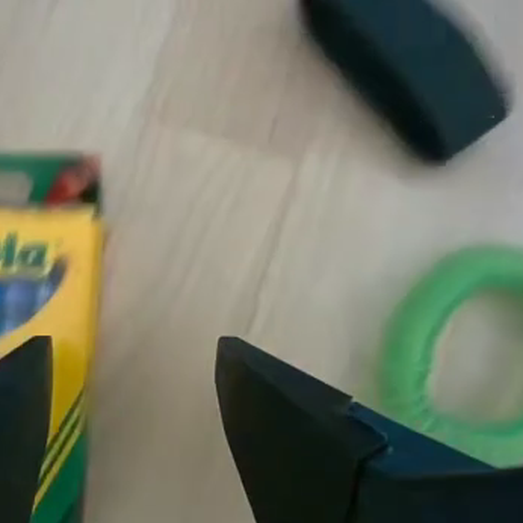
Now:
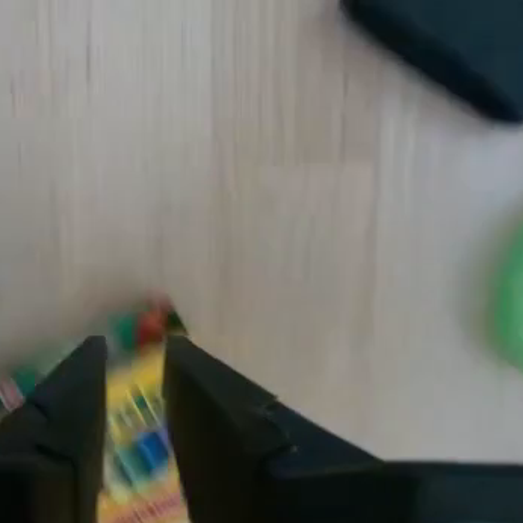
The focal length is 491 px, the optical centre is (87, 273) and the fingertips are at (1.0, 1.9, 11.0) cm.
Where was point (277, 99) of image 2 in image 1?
[219, 77]
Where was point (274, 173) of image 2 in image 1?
[196, 138]
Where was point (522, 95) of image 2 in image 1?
[451, 133]
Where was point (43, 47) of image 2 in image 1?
out of view
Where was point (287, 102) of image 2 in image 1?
[228, 83]
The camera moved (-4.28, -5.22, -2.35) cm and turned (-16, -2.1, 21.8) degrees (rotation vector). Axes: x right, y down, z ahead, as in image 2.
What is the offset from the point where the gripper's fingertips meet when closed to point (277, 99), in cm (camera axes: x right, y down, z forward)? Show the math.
Same point in image 1: (219, 77)
Lens distortion: small
Without the rotation = (219, 77) rotated by (16, 2.1, -21.8) degrees = (137, -156)
Disparity in y = -156 - 99 = -255 px
Pixels from centre = -156 - 273 = -429 px
Depth = (focal length * move down - pixels from centre * move ahead) / disparity = (491 * (-5.22) - (-429) * (-2.35)) / (-255) = (-2563.02 - 1008.15) / (-255) = -3571.17 / (-255) = 14.0 cm
Right of the camera = (x - centre x) * depth / focal length = (277 - 87) * 14.0 / 491 = 5.4 cm
Down from the camera = (y - centre y) * depth / focal length = (99 - 273) * 14.0 / 491 = -5.0 cm
From the fingertips = (right, down, depth) - fingertips = (5.4, -5.0, 14.0) - (1.0, 1.9, 11.0) = (4.4, -6.9, 3.0) cm
Between the fingers? no
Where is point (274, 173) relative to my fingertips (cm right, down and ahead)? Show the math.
Same point in image 1: (196, 138)
Lens distortion: small
Without the rotation = (196, 138) rotated by (16, 2.1, -21.8) degrees = (136, -66)
Disparity in y = -66 - 173 = -239 px
Pixels from centre = -66 - 273 = -339 px
Depth = (focal length * move down - pixels from centre * move ahead) / disparity = (491 * (-5.22) - (-339) * (-2.35)) / (-239) = (-2563.02 - 796.65) / (-239) = -3359.67 / (-239) = 14.1 cm
Right of the camera = (x - centre x) * depth / focal length = (274 - 87) * 14.1 / 491 = 5.4 cm
Down from the camera = (y - centre y) * depth / focal length = (173 - 273) * 14.1 / 491 = -2.9 cm
From the fingertips = (right, down, depth) - fingertips = (5.4, -2.9, 14.1) - (1.0, 1.9, 11.0) = (4.4, -4.8, 3.1) cm
Between the fingers? no
